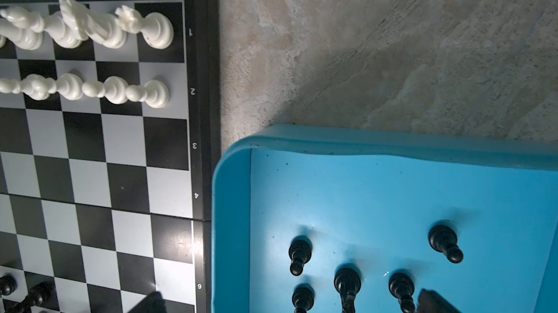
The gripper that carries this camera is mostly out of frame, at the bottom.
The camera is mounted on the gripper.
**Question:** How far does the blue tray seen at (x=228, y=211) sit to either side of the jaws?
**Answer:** left 1.2 in

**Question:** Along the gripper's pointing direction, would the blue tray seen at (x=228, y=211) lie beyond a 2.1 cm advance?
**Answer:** yes

